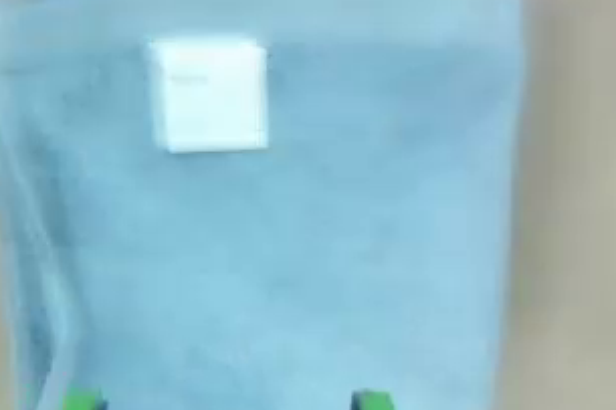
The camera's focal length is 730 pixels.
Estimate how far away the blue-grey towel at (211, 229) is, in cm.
24.3
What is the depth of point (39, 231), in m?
0.239
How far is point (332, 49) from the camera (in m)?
0.215
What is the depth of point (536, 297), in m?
0.248
